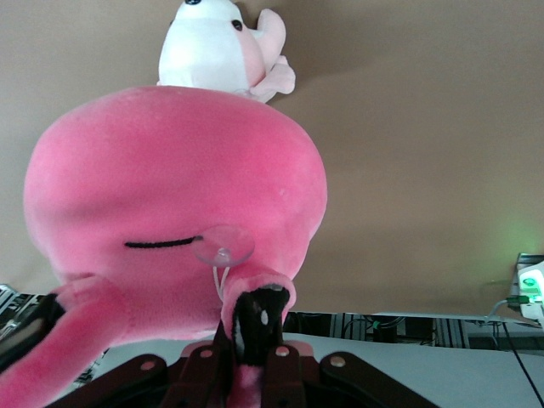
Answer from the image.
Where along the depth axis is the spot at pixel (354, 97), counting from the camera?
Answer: About 44.6cm.
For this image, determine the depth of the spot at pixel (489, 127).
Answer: About 42.9cm.
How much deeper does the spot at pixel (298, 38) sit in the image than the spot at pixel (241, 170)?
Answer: About 25.9cm.
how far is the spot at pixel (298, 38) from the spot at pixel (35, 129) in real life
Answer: About 54.0cm.
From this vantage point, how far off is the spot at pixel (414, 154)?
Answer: About 48.2cm.
